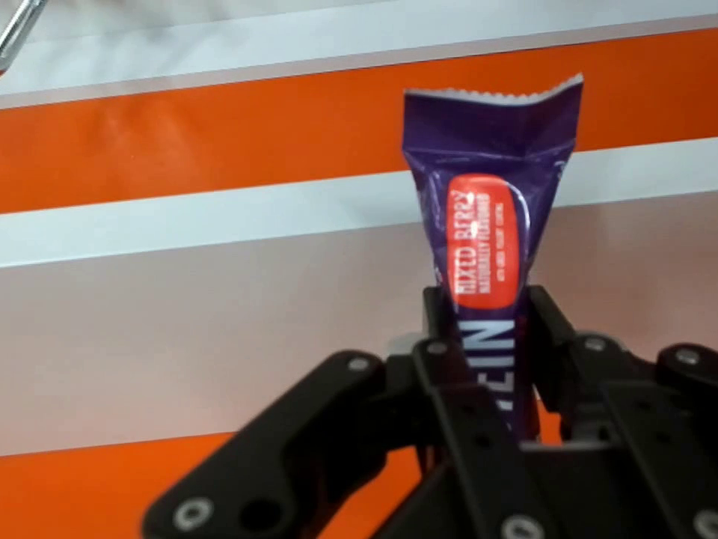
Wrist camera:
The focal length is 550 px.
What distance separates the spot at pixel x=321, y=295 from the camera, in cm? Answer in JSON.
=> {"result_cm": 22.7}
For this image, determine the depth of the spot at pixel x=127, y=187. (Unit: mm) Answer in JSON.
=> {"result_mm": 536}
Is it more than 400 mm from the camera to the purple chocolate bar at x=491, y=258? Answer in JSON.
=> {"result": false}
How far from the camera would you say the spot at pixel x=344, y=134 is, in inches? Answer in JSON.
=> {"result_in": 21.6}
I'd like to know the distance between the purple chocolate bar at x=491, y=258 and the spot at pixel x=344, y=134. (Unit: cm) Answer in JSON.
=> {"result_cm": 42.4}
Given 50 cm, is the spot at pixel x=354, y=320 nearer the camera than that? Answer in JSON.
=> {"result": true}
